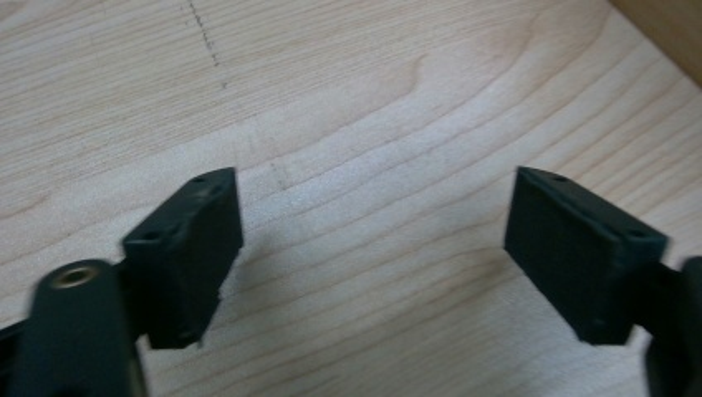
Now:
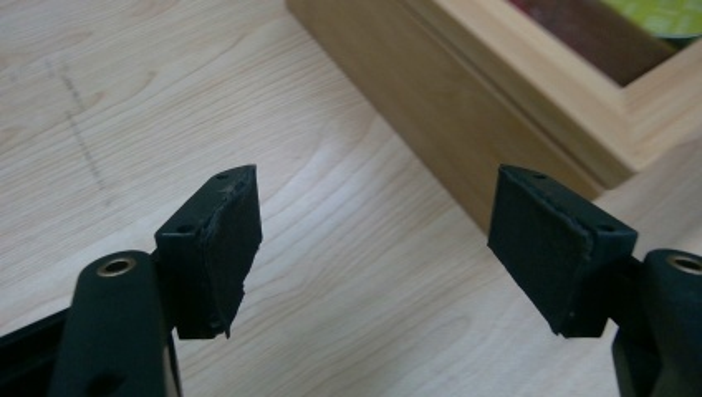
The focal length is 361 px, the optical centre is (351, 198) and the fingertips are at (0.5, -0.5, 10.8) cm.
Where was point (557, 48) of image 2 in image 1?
out of view
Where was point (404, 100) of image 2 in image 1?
out of view
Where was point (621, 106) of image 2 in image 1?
out of view
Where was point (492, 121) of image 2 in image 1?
out of view
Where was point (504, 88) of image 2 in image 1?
out of view
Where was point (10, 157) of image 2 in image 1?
[101, 13]
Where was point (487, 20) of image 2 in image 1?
out of view
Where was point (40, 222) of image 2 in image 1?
[133, 98]
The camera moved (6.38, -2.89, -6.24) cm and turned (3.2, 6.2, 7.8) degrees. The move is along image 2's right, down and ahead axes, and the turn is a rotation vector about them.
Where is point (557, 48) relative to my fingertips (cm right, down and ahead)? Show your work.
In image 1: out of view, so can't triangulate
Depth ≈ 12.8 cm
Right of the camera = (x - centre x) * depth / focal length = (557 - 351) * 12.8 / 361 = 7.3 cm
Down from the camera = (y - centre y) * depth / focal length = (48 - 198) * 12.8 / 361 = -5.3 cm
From the fingertips = (right, down, depth) - fingertips = (7.3, -5.3, 12.8) - (0.5, -0.5, 10.8) = (6.8, -4.8, 2.0) cm
Would closing now pinch that exact spot? no
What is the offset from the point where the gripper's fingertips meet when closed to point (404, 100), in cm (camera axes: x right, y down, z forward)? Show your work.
In image 1: out of view, so can't triangulate
Depth ≈ 19.0 cm
Right of the camera = (x - centre x) * depth / focal length = (404 - 351) * 19.0 / 361 = 2.8 cm
Down from the camera = (y - centre y) * depth / focal length = (100 - 198) * 19.0 / 361 = -5.2 cm
From the fingertips = (right, down, depth) - fingertips = (2.8, -5.2, 19.0) - (0.5, -0.5, 10.8) = (2.3, -4.7, 8.2) cm
Would closing now pinch that exact spot? no
